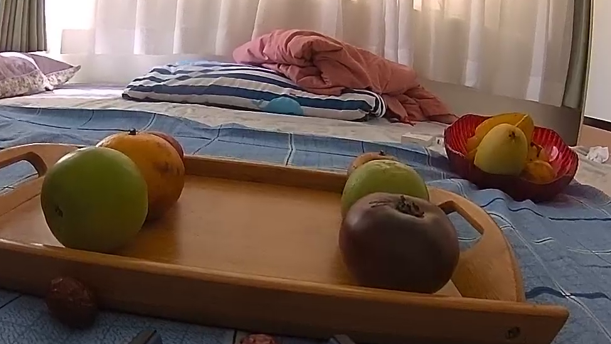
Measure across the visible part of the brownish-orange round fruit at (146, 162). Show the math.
Real size ≈ 5.6 cm
Opposite edges: (126, 132), (174, 203)
Size in the image = √((174 − 126)² + (203 − 132)²) = 86 px
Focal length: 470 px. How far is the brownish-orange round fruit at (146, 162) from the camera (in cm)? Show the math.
Depth = focal length × real size / size in the image = 470 × 5.6 / 86 = 30.6 cm
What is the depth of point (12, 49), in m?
1.53
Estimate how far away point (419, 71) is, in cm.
160.6
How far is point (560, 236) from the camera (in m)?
0.38
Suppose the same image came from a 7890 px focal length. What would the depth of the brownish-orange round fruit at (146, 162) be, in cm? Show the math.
Depth = focal length × real size / size in the image = 7890 × 5.6 / 86 = 513.8 cm
